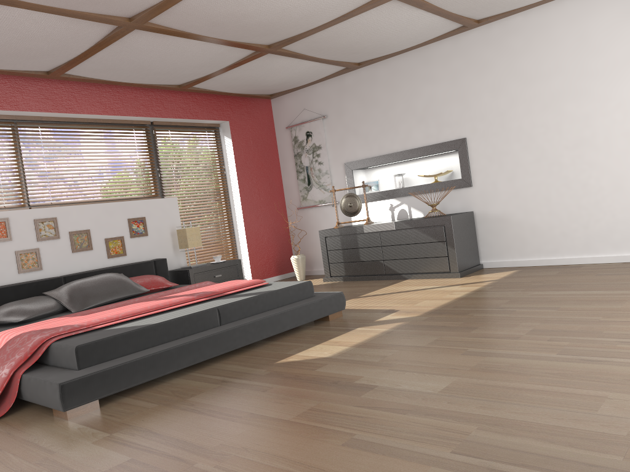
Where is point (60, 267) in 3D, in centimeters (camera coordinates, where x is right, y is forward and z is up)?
(-234, 501, -29)

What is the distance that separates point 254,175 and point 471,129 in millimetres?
2815

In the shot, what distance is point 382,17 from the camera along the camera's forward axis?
4.57 meters

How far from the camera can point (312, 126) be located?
6.94 metres

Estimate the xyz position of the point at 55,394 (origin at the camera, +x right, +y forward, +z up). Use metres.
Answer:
(-1.22, 2.57, -0.75)

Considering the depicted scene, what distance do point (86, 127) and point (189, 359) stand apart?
3.56 m

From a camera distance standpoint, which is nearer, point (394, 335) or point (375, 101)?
point (394, 335)

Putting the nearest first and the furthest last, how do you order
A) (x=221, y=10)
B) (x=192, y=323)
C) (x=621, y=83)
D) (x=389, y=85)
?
(x=192, y=323), (x=221, y=10), (x=621, y=83), (x=389, y=85)

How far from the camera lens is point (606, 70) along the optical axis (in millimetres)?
4744

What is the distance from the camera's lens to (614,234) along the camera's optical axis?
486 centimetres

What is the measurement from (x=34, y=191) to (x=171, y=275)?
1.54 m

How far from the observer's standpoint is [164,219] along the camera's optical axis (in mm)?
5880

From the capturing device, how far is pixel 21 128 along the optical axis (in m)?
5.18

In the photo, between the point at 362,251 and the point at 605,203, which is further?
the point at 362,251

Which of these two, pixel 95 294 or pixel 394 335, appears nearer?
pixel 394 335

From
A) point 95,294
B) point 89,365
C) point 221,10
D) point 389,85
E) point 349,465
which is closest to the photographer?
point 349,465

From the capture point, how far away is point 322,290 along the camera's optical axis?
18.8 feet

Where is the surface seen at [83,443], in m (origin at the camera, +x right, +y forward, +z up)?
(-0.96, 2.26, -0.86)

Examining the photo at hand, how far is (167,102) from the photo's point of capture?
6139mm

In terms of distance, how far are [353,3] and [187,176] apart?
10.4 feet

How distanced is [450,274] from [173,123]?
358 cm

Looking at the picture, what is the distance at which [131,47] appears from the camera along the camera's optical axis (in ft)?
14.6

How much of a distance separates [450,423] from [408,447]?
8.9 inches
